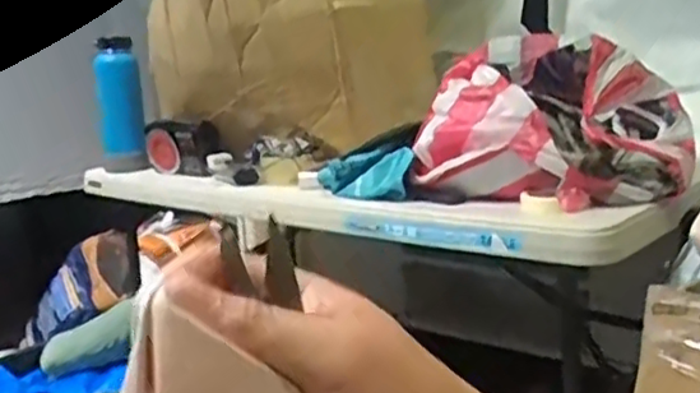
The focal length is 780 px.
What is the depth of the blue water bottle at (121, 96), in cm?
161.0
